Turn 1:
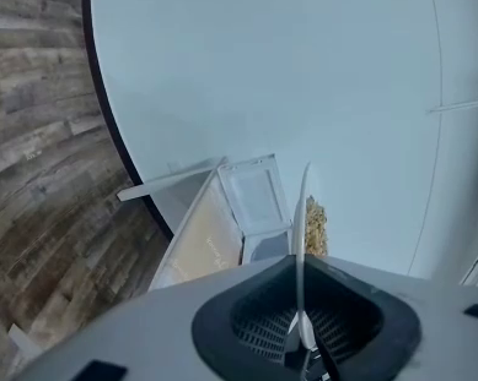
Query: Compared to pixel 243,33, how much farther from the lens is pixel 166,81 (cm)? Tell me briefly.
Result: Something like 19.2 cm.
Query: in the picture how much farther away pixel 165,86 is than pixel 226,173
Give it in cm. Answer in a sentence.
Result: I'd say 16.3 cm.
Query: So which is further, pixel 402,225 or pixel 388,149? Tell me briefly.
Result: pixel 402,225
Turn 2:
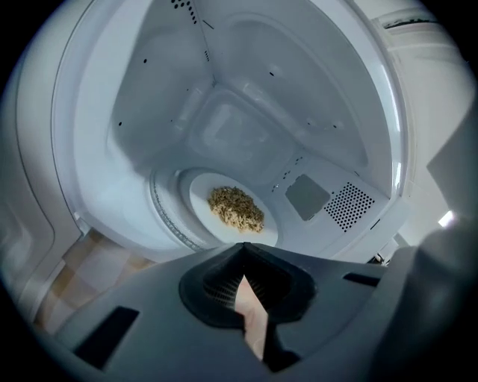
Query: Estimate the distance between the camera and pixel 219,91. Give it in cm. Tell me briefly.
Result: Roughly 20.2 cm.
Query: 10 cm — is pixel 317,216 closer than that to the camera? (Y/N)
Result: N.
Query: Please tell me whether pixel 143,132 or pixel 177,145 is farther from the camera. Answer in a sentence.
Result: My answer is pixel 177,145.
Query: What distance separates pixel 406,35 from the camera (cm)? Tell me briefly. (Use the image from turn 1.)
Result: About 49.7 cm.
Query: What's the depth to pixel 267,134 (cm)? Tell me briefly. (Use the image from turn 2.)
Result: Depth: 27.4 cm.
